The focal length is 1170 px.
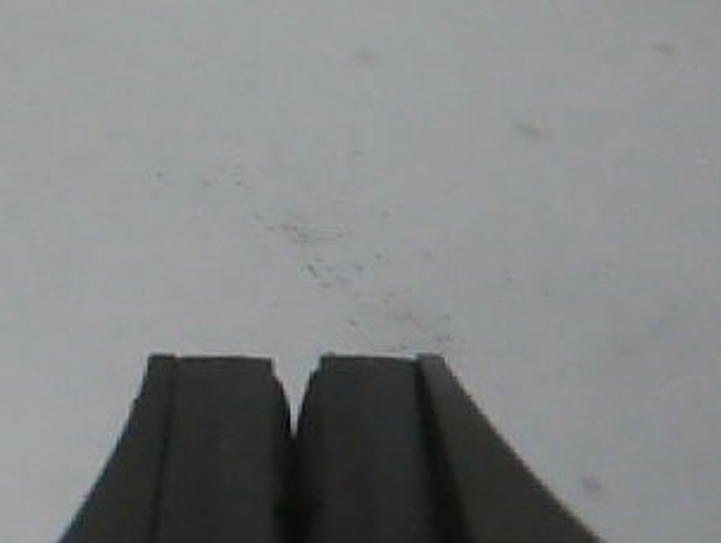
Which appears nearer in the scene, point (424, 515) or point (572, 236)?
point (424, 515)

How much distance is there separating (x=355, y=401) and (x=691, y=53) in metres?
2.190

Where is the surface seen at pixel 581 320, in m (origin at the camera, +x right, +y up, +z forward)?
(0.281, -0.060, 1.552)

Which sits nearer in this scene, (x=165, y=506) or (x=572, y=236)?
(x=165, y=506)

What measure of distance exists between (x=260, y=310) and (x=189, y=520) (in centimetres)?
139.2

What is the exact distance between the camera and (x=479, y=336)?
1.509 m

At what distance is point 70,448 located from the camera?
4.266 feet

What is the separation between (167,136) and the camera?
182.5cm

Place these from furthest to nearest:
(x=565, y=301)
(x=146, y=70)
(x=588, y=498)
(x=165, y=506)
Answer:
(x=146, y=70) → (x=565, y=301) → (x=588, y=498) → (x=165, y=506)

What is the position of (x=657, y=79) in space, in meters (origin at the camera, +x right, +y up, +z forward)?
(0.526, 0.341, 2.105)

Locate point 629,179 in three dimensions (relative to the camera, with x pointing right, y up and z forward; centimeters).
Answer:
(41.0, 14.2, 183.3)

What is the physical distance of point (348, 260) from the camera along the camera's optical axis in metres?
1.610

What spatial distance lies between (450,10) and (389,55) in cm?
24.8

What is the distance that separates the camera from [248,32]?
7.025 feet

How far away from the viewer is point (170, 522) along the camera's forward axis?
0.121 m

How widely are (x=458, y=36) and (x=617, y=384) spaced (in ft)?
3.059

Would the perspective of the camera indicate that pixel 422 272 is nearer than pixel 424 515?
No

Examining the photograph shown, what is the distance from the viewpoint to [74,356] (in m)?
1.415

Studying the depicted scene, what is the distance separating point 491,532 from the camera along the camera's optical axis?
0.379 ft

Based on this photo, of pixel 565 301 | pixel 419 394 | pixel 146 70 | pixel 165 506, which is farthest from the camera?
pixel 146 70

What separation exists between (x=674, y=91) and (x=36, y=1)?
3.894 feet

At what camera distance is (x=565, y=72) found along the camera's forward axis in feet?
6.905

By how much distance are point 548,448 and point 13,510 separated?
0.582 meters
